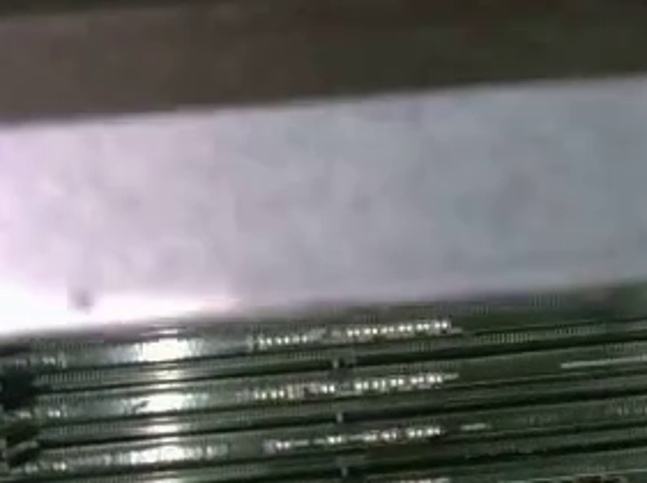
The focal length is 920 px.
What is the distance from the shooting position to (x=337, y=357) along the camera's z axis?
0.585 feet

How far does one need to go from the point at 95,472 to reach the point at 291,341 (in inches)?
1.83

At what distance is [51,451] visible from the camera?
0.182 m

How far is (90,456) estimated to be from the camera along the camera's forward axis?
182mm

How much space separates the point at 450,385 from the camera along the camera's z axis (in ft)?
0.580

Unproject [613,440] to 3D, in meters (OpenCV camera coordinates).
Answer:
(0.057, 0.039, 0.174)

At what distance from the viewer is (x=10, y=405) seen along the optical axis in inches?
7.02

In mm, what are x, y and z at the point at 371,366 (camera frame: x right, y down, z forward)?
(10, 25, 178)

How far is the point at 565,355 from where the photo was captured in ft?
0.572

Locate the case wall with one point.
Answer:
[390, 178]

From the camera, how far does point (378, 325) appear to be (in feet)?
0.583

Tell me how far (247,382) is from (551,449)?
0.201ft

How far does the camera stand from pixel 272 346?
17.8 cm

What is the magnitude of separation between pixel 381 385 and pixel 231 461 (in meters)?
0.033
